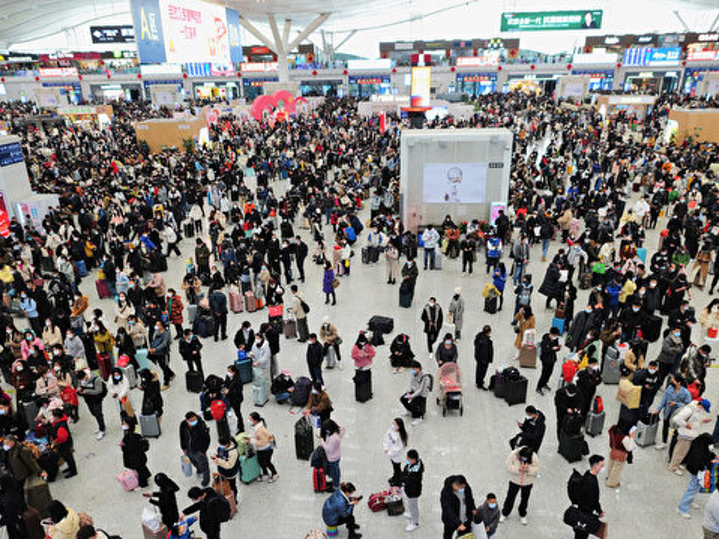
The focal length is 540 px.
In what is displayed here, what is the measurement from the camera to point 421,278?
14496 millimetres

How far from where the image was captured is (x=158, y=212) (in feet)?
55.5

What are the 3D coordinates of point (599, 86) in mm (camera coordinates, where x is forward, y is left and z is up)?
(57309, -25249, 19275)

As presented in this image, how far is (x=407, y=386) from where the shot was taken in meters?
9.60

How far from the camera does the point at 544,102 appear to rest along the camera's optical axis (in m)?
50.3

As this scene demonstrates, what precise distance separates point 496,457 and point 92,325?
23.9 ft

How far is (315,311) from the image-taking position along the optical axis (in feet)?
41.6

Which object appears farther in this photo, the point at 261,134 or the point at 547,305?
the point at 261,134

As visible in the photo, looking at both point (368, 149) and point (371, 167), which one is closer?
point (371, 167)

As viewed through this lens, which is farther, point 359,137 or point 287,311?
point 359,137

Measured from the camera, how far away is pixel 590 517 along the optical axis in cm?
571

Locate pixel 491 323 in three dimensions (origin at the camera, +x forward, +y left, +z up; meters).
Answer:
(11.86, -2.88, -1.18)

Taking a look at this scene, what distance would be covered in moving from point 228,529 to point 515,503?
3.66 m

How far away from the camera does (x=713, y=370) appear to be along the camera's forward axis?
997 centimetres

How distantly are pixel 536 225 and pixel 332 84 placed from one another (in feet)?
175

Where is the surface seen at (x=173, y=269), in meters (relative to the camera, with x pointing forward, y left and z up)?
(15.77, 5.46, 0.00)

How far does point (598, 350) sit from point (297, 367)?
533cm

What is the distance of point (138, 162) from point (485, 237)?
18.4 m

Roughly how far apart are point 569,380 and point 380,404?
9.89ft

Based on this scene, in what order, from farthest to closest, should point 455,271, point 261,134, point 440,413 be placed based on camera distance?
point 261,134
point 455,271
point 440,413

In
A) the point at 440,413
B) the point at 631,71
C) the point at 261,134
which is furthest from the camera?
the point at 631,71

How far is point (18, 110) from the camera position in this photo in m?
50.7

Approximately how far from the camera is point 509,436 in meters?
8.20
